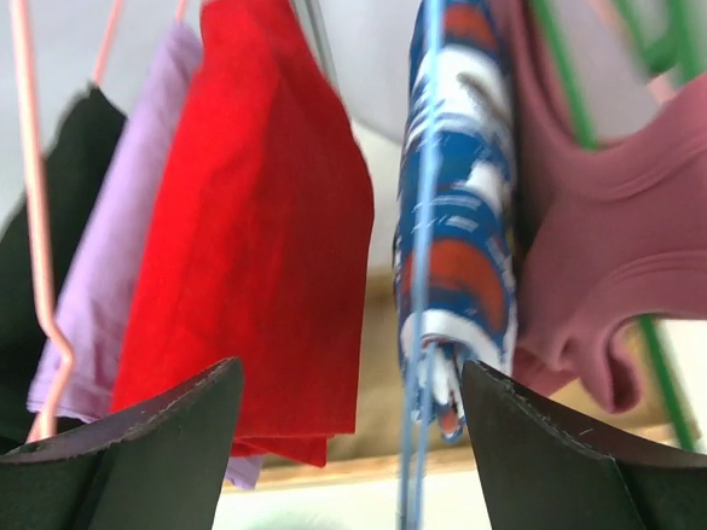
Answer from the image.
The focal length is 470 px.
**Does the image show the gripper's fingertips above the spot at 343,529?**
Yes

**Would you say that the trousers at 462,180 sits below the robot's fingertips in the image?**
No

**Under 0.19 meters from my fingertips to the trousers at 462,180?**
Yes

